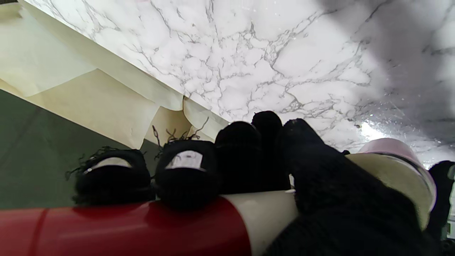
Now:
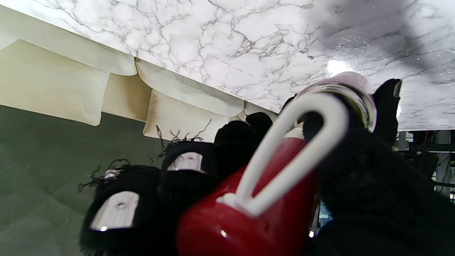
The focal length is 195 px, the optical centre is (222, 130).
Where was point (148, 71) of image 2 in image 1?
[192, 109]
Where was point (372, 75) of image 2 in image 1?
[421, 152]
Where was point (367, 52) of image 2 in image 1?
[419, 131]
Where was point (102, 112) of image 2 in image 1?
[144, 139]
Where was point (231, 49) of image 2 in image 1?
[278, 106]
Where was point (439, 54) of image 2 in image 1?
out of view
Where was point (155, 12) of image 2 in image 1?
[220, 68]
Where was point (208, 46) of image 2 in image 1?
[257, 100]
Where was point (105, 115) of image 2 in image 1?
[146, 142]
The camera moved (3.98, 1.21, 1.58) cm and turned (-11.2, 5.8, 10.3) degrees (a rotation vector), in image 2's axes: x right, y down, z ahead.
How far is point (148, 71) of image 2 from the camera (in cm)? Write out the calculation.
Match in image 1: (192, 109)
Lens distortion: small
Corrected for the turn = (192, 109) rotated by (11.2, -5.8, -10.3) degrees = (163, 76)
Shift in x = 163 - 148 = 15 px
Pixels from centre = 163 - 222 = -59 px
Depth = (focal length * move right - pixels from centre * move ahead) / shift = (195 * 3.98 - (-59) * 1.58) / 15 = (776.1 - (-93.22)) / 15 = 869.32 / 15 = 58.0 cm
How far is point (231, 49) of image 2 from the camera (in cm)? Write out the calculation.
Match in image 1: (278, 106)
Lens distortion: small
Corrected for the turn = (278, 106) rotated by (11.2, -5.8, -10.3) degrees = (251, 59)
Shift in x = 251 - 231 = 20 px
Pixels from centre = 251 - 222 = 29 px
Depth = (focal length * move right - pixels from centre * move ahead) / shift = (195 * 3.98 - 29 * 1.58) / 20 = (776.1 - 45.82) / 20 = 730.28 / 20 = 36.5 cm
